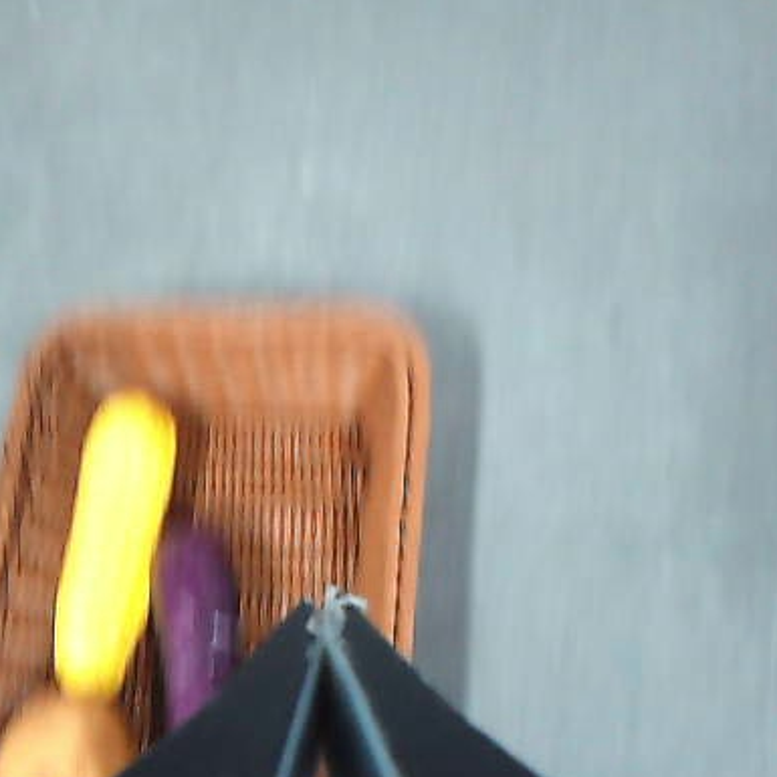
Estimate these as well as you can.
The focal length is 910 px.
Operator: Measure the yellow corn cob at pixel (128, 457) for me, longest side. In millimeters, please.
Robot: around 138 millimeters
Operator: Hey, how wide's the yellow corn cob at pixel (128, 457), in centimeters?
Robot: The yellow corn cob at pixel (128, 457): about 3.9 centimeters.
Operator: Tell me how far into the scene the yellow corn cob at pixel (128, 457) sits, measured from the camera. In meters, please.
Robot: That's 0.417 meters.
